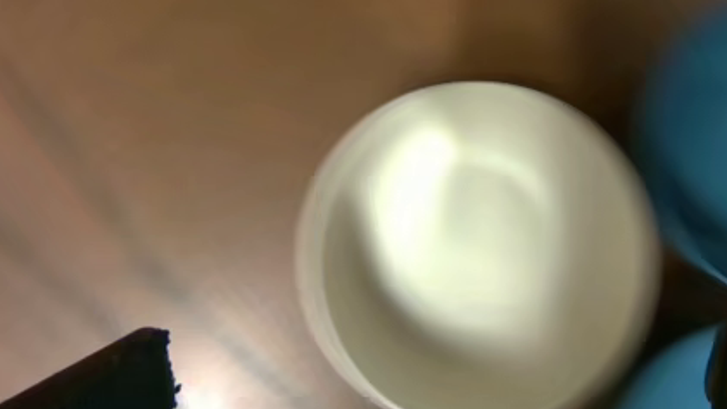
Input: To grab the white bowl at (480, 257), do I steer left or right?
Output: right
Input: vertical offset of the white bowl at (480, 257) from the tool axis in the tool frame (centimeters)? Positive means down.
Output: 12.9
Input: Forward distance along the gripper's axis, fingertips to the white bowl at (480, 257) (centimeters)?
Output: 20.3
